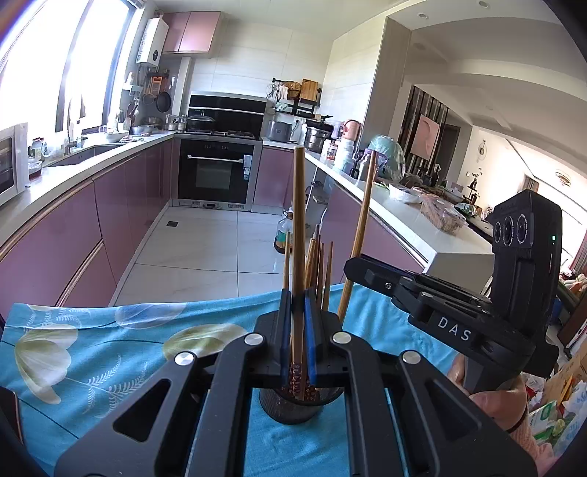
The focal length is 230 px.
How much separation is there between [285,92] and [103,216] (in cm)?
232.5

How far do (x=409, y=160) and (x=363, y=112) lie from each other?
7.111 ft

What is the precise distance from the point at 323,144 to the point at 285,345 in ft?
6.83

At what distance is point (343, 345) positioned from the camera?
75mm

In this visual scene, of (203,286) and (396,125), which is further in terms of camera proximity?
(396,125)

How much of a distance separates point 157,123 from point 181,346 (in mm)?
2679

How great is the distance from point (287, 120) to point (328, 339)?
2.82 metres

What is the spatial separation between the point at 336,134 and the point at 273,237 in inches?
43.16

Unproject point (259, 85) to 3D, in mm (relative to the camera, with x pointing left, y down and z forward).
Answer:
(433, -1797, 2222)

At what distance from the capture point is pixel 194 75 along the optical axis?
6.424 feet

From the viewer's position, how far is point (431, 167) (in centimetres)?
337.1

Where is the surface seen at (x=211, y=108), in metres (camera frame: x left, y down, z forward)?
(0.948, -1.442, 2.109)

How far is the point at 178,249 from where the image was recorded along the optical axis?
1.60 m

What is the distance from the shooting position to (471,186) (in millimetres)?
3508

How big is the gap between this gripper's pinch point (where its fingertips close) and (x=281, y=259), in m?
1.69

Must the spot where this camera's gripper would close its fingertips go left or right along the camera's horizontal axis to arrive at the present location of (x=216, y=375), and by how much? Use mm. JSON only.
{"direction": "left", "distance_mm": 25}

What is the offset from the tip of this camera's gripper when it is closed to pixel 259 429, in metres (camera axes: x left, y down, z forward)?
(0.044, 0.200, 0.068)

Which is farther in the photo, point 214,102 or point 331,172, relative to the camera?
point 214,102

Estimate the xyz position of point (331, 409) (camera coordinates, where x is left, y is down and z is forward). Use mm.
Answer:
(-49, 234, 239)

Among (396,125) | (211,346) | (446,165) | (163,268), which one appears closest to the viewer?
(211,346)

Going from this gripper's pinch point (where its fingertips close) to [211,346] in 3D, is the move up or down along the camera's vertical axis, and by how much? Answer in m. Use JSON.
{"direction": "down", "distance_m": 0.127}

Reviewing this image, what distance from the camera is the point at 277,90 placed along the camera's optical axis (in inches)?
88.85

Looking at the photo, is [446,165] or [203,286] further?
[446,165]

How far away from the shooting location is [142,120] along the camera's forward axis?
1.78 meters

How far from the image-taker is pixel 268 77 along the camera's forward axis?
2.19 meters

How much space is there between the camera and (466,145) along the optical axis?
333.6 centimetres

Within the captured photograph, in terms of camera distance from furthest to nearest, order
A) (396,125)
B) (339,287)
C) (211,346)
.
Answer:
1. (396,125)
2. (339,287)
3. (211,346)
